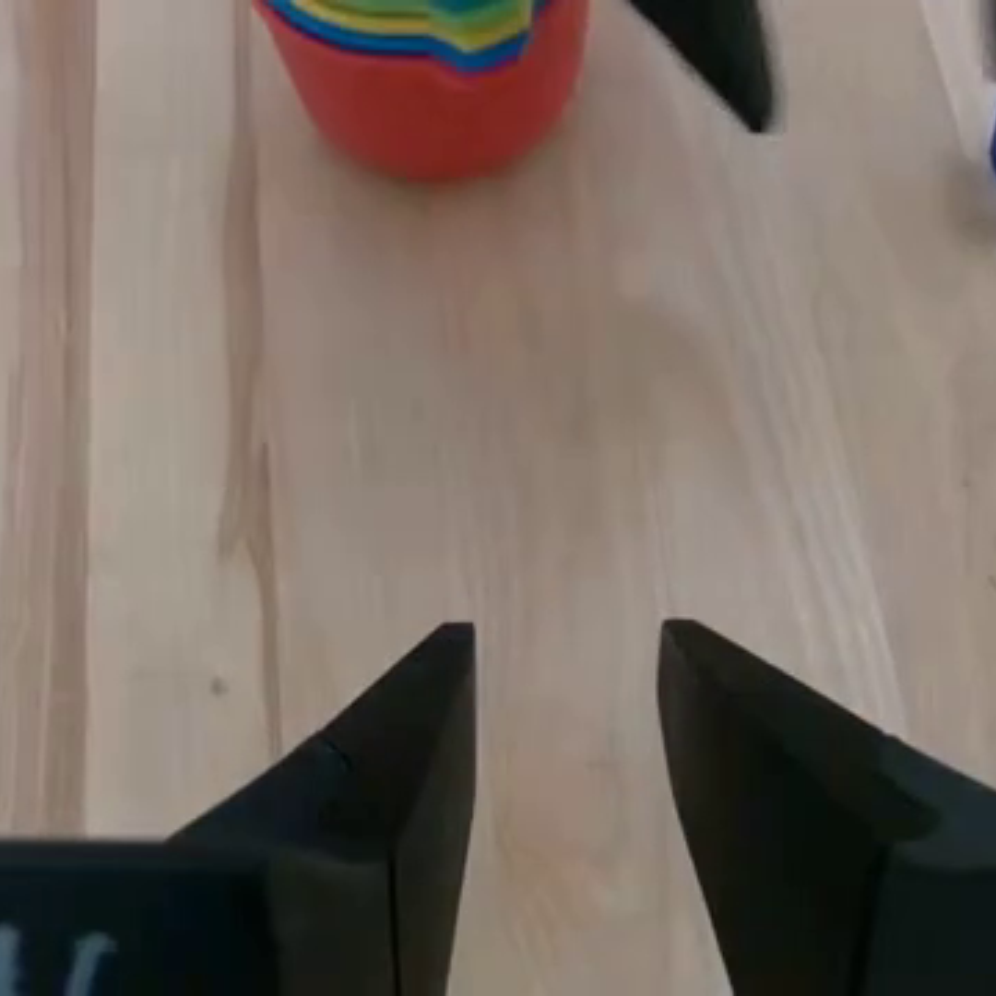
To land the fingertips on the orange cup located at [432, 123], translate the gripper 2.1cm left, 6.5cm up and 12.9cm forward.
